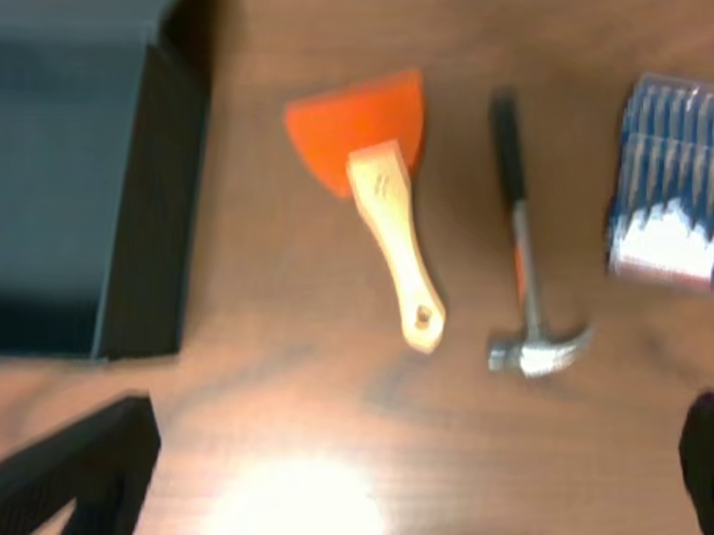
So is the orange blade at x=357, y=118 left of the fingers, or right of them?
left
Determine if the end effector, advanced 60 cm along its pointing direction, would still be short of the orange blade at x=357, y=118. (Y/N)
N
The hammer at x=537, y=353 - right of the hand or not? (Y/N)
Y
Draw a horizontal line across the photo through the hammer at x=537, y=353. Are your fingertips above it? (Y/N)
N
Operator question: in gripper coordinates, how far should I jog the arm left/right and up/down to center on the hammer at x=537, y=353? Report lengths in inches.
3.4 in to the right / 4.7 in down
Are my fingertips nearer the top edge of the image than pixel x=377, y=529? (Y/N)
Y
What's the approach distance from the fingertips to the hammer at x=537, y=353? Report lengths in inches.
approx. 7.5 in
